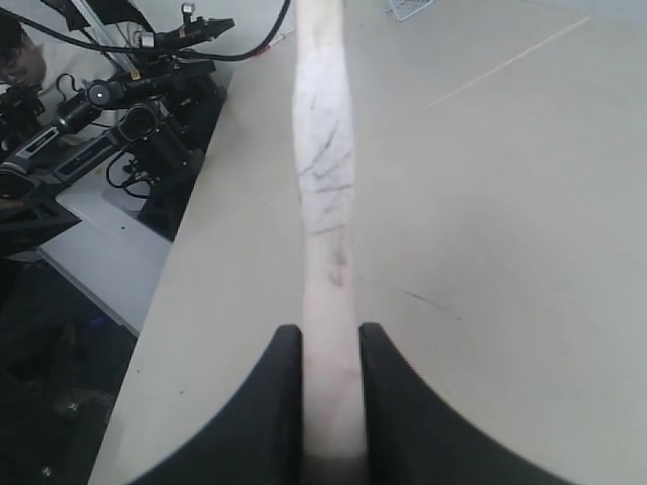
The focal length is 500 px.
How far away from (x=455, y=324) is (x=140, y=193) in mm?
1037

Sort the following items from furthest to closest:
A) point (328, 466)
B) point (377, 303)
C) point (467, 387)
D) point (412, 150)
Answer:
1. point (412, 150)
2. point (377, 303)
3. point (467, 387)
4. point (328, 466)

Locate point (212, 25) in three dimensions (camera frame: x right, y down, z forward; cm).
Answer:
(-33.7, -60.7, 154.6)

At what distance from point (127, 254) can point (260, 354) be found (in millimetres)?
998

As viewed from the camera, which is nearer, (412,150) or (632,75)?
(632,75)

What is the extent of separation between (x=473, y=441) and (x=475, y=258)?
371 millimetres

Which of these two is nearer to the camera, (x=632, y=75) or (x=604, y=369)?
(x=604, y=369)

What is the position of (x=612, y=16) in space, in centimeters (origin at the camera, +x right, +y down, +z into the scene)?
(36.0, -25.6, 62.4)

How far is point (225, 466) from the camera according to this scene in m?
0.066

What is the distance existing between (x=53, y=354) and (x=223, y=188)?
54.26 inches

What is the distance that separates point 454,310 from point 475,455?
339 millimetres

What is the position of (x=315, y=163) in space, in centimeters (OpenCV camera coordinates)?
(-0.1, -1.2, 9.6)

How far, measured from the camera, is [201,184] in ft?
3.302

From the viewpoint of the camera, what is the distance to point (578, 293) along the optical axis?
34.8cm

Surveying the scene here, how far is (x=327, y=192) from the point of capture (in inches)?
3.76

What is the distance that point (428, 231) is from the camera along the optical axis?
48.7 centimetres

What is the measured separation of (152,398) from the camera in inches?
20.32

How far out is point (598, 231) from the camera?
1.248 feet

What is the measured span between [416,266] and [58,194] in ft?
3.225

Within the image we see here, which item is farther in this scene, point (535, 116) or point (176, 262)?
point (176, 262)

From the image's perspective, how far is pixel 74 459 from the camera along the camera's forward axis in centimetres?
46.5

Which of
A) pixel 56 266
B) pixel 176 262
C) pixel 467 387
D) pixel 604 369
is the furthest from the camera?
pixel 56 266

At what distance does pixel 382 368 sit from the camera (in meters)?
0.094
